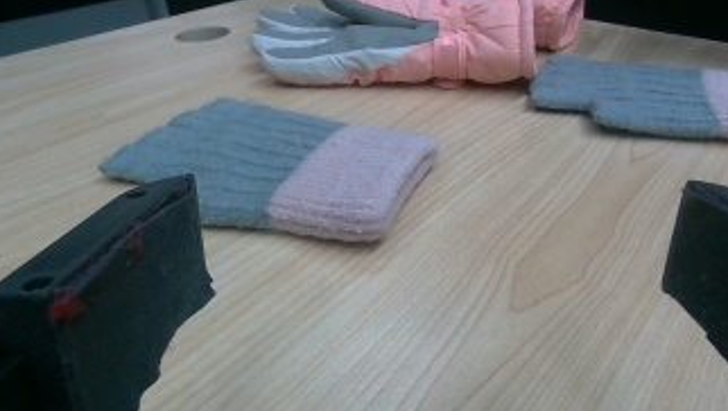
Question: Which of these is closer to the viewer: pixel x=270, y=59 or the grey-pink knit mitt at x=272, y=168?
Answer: the grey-pink knit mitt at x=272, y=168

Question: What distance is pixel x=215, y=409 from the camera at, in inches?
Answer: about 5.7 inches

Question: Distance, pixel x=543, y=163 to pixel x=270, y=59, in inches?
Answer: about 7.5 inches

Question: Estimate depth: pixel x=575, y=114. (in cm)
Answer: about 28.9 centimeters

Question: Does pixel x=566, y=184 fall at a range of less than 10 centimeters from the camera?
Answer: nope

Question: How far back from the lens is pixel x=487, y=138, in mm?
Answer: about 268 millimeters

